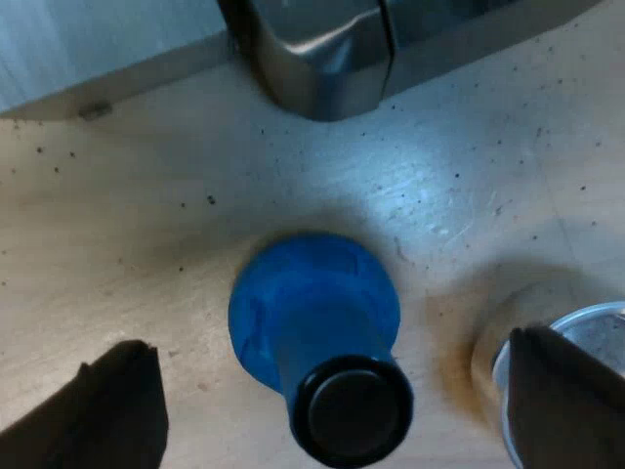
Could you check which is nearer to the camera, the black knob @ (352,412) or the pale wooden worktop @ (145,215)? black knob
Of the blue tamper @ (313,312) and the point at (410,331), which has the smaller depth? blue tamper @ (313,312)
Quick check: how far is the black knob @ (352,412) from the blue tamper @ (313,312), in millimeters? 32
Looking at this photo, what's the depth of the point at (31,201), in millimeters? 164
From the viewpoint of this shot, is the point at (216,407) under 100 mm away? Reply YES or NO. NO
